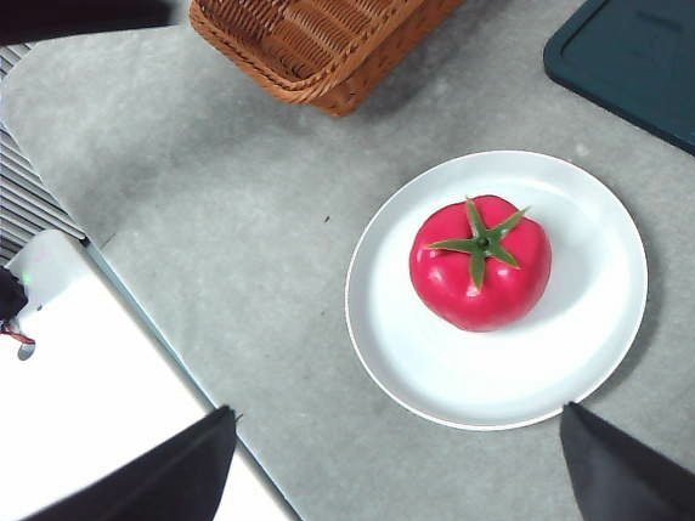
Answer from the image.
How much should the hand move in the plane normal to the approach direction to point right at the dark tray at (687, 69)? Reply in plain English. To point right at the dark tray, I need to shift 18.9 centimeters to the right and 7.6 centimeters up.
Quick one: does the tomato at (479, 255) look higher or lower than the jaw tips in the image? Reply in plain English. In the image, the tomato at (479, 255) appears higher than the jaw tips.
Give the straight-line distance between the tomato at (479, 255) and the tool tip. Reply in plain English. The tomato at (479, 255) sits 18.3 centimeters from the gripper's fingertips.
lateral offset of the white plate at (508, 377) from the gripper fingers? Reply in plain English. Lining my fingers up with the white plate takes a sideways move of 6.5 centimeters to the right.
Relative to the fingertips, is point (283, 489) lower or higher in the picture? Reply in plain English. In the picture, point (283, 489) appears lower than the fingertips.
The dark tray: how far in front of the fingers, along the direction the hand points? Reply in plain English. The along-axis distance from the fingertips to the dark tray works out to 28.6 centimeters.
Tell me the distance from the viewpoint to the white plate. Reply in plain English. The estimated depth of the white plate from the camera is 32.9 centimeters.
